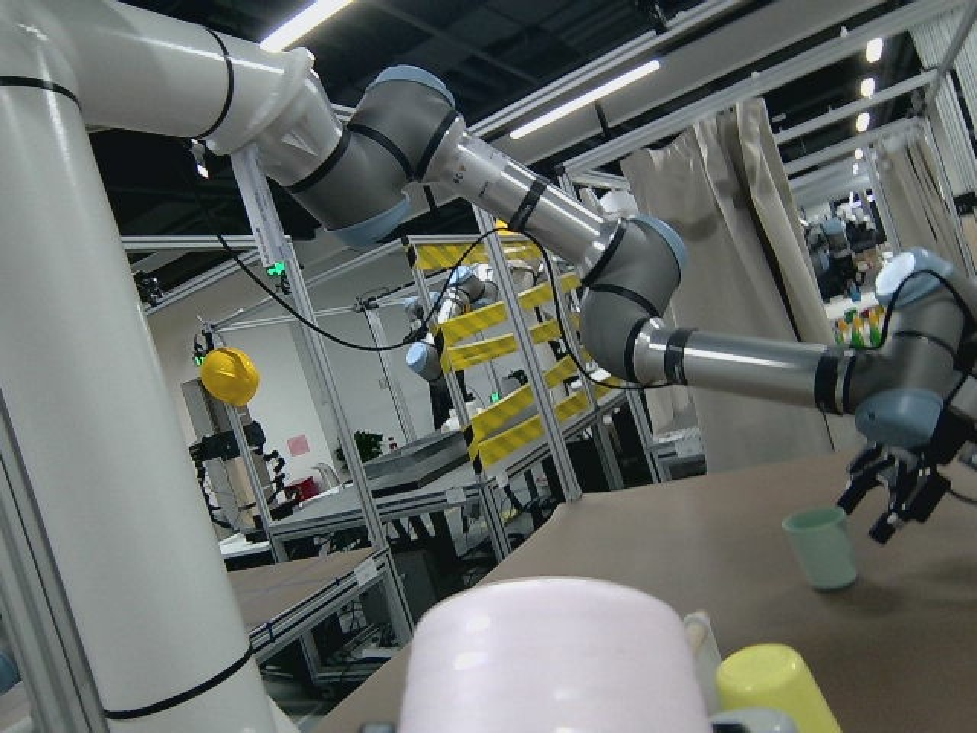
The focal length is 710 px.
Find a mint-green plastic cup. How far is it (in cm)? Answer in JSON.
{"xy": [815, 530], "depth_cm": 86.3}
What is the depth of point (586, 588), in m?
0.135
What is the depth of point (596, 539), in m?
1.364
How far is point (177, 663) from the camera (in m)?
0.562
